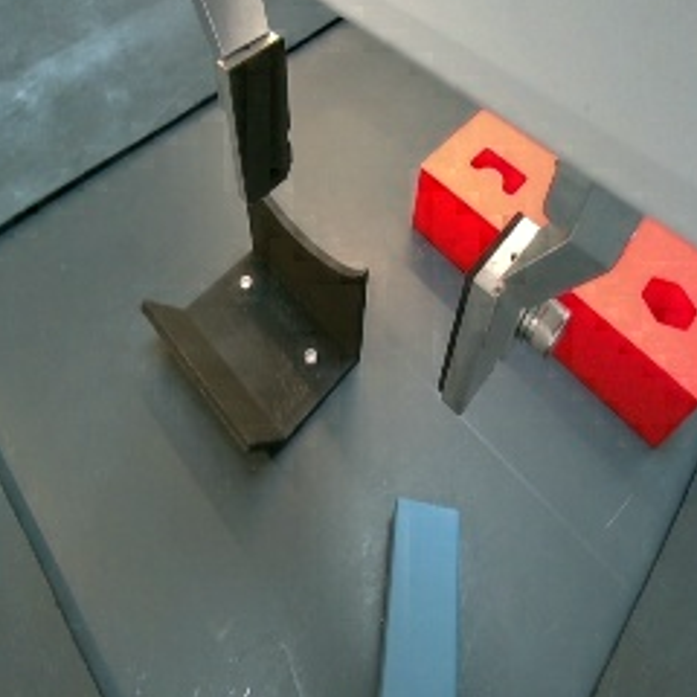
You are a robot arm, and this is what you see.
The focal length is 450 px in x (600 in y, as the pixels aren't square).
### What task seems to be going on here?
A gripper seems to be positioned to pick up or handle parts on a grey work surface.

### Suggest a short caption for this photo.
Robot gripper above parts on a grey surface

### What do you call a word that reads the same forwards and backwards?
A palindrome

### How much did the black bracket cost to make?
The photo can't show that.

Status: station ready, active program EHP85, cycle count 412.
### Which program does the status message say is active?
The active program is EHP85.

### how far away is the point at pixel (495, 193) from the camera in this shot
about 36.0 centimetres

